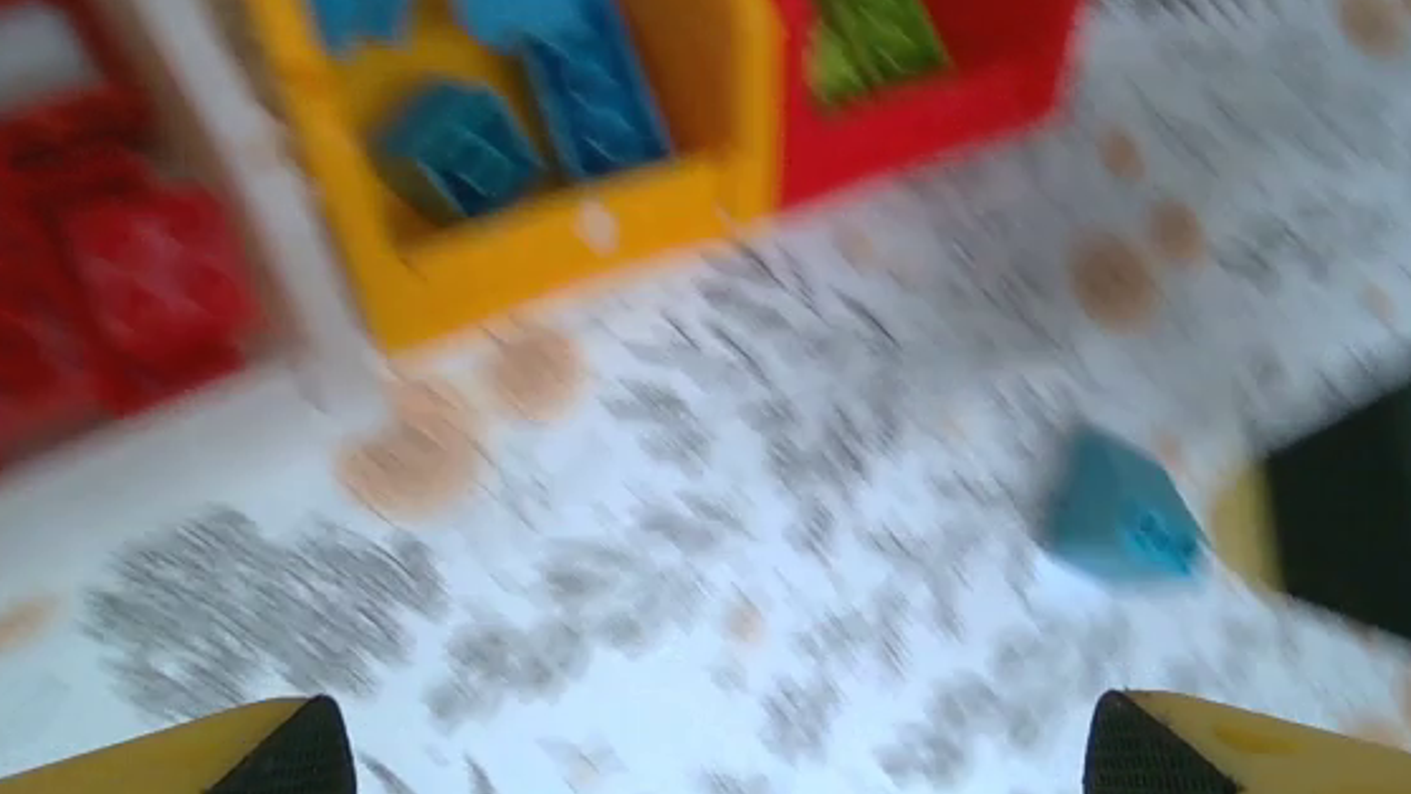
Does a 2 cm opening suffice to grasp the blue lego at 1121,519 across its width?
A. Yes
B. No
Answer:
B.
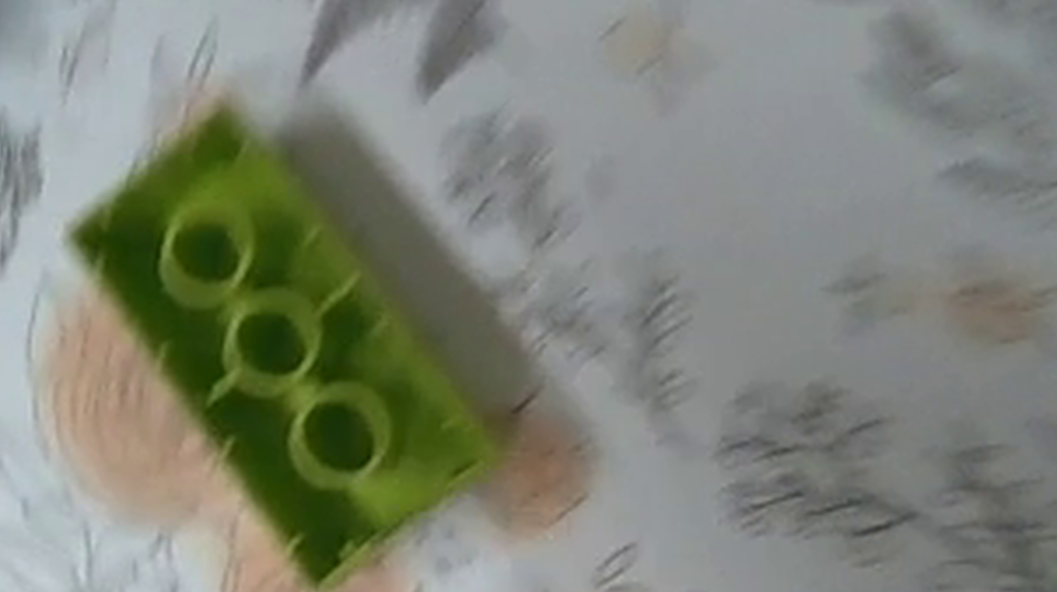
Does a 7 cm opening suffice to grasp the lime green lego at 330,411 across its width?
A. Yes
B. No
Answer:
A.
